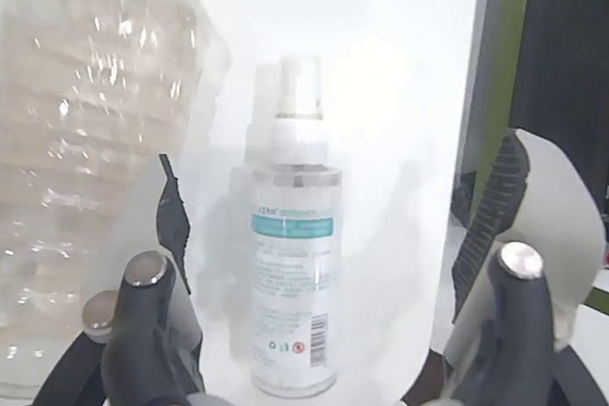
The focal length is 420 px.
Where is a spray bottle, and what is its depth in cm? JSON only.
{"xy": [298, 195], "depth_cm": 16.7}
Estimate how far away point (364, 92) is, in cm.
21.2
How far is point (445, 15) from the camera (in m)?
0.222
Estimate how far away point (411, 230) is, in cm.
22.2
